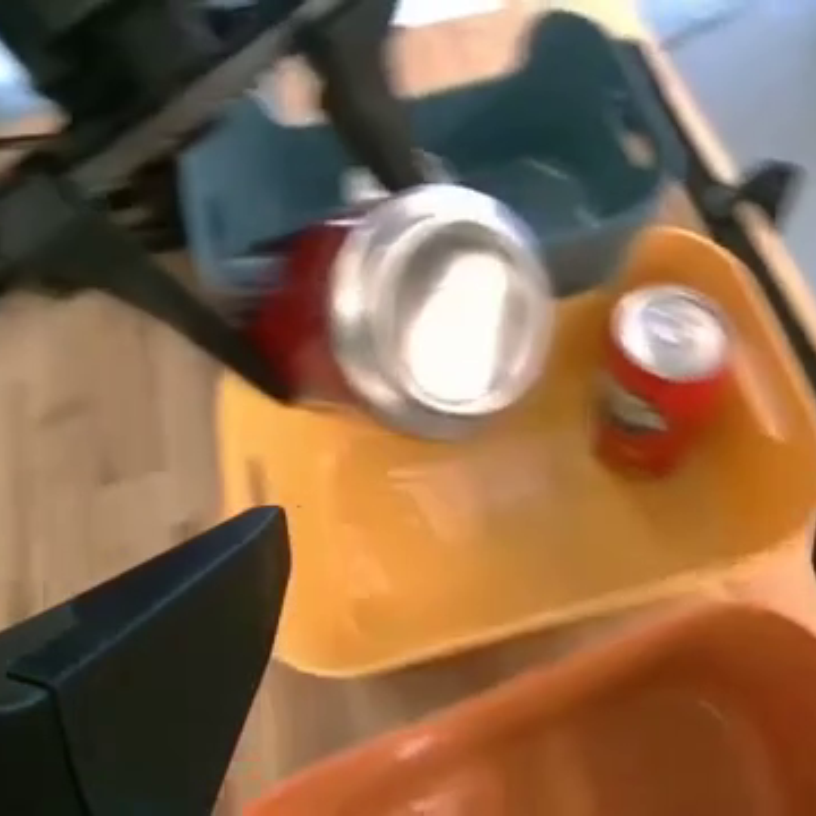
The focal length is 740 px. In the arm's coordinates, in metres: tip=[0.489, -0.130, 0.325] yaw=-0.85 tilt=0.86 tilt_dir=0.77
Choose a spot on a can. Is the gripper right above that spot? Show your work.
Can: pixel (667, 350)
Spot straight below the gripper: (545, 734)
Error right in the picture ≈ 0.062 m
Error up in the picture ≈ 0.158 m
Picture right, in the arm's axes = (cos(yaw), sin(yaw)) = (cos(-0.85), sin(-0.85)) = (0.660, -0.751)
Picture up, in the arm's axes = (-sin(yaw), cos(yaw)) = (0.751, 0.660)
Move = error right · picture right + error up · picture up = 0.062 · (0.660, -0.751) + 0.158 · (0.751, 0.660) = (0.160, 0.058) m
Goal = tip + move = (0.489, -0.130) + (0.160, 0.058) = (0.649, -0.072) m
Distance to move = √(0.160² + 0.058²) = 0.170 m
Lined up (within 0.02 m)? 0.170 ≥ 0.02, so no
